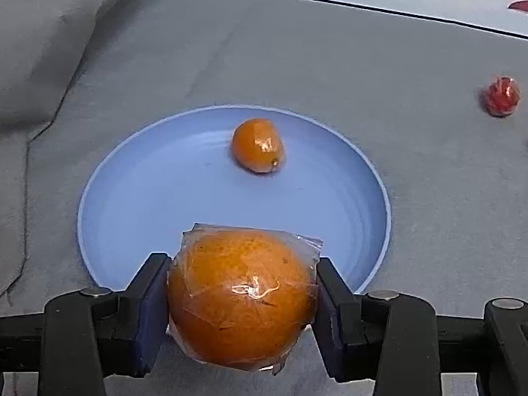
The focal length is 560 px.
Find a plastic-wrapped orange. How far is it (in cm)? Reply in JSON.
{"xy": [241, 296], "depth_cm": 11.9}
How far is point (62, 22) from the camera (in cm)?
42.7
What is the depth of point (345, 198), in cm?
38.3
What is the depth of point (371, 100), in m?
0.473
